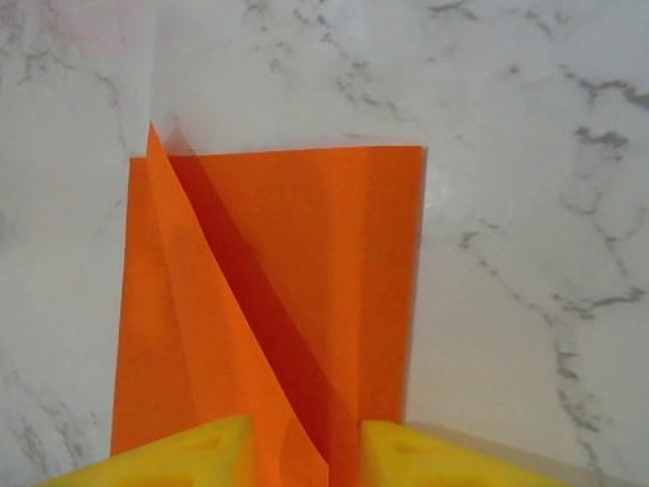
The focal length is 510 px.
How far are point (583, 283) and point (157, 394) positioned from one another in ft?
0.369

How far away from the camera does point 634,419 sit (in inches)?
2.84

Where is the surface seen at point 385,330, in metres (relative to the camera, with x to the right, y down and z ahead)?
(0.011, 0.016, 0.095)

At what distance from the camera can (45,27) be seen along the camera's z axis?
18.8 cm

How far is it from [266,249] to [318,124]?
2.9 centimetres

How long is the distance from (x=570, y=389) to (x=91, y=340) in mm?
144

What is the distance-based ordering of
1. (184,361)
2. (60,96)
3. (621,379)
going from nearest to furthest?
(621,379)
(184,361)
(60,96)

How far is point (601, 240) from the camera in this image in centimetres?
7.5

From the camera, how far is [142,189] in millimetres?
146

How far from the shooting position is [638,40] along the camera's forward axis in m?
0.073

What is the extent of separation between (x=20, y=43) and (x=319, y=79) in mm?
163

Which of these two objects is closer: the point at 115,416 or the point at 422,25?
the point at 422,25

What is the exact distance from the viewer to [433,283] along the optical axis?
0.091m

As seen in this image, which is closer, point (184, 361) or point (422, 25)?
point (422, 25)

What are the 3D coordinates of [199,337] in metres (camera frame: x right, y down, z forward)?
(-0.031, 0.023, 0.124)

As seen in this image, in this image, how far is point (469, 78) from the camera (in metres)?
0.087

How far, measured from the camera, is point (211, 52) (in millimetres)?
128

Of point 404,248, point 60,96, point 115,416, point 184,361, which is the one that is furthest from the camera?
point 60,96

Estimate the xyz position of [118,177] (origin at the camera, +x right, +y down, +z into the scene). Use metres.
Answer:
(-0.064, -0.020, 0.155)

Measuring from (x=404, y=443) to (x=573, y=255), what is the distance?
0.127ft

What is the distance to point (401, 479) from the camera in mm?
68

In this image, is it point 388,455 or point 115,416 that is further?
point 115,416

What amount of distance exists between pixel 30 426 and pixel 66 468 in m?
0.031
